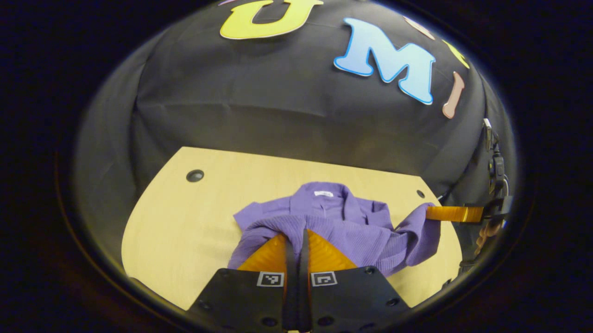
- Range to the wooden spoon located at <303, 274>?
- Can't see any wooden spoon
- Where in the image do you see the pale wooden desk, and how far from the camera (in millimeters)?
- <185, 217>, 280 mm
